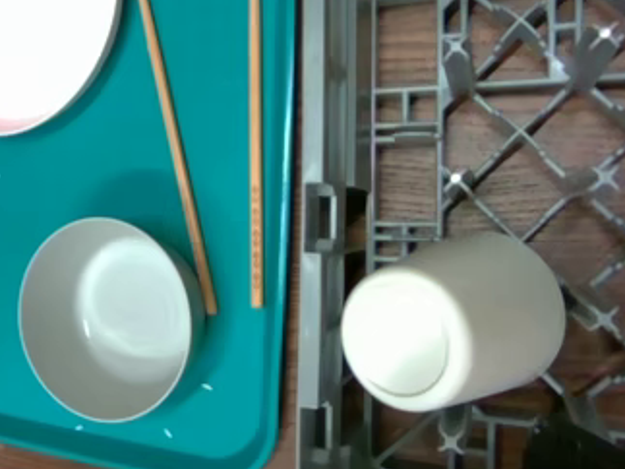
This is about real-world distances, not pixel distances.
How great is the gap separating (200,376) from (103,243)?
0.104 meters

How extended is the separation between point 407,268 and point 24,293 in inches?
9.59

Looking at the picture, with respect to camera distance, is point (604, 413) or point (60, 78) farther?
point (60, 78)

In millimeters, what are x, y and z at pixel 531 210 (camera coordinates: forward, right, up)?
(337, 109, 13)

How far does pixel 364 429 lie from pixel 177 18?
26.9 centimetres

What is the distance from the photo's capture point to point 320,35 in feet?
0.863

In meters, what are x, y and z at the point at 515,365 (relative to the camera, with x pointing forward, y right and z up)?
(0.266, 0.079, -0.052)

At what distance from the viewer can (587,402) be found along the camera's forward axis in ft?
1.054

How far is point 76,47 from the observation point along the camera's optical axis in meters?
0.403

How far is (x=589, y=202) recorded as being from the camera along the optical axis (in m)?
0.324

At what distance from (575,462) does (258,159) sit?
299mm

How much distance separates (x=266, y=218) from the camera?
0.371m

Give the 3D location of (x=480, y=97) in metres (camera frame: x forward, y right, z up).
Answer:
(0.329, 0.083, 0.069)

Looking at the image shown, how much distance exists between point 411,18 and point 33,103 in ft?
0.842

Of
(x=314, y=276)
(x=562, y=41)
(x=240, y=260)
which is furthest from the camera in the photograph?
(x=240, y=260)

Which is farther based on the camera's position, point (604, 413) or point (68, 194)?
point (68, 194)

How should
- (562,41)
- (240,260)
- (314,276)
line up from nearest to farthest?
(314,276), (562,41), (240,260)

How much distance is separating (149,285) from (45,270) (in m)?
0.066

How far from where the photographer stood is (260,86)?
370mm

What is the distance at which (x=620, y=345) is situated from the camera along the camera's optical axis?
0.326 meters

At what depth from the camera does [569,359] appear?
0.333 m

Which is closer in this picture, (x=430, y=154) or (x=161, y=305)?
(x=430, y=154)

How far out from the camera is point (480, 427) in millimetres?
339
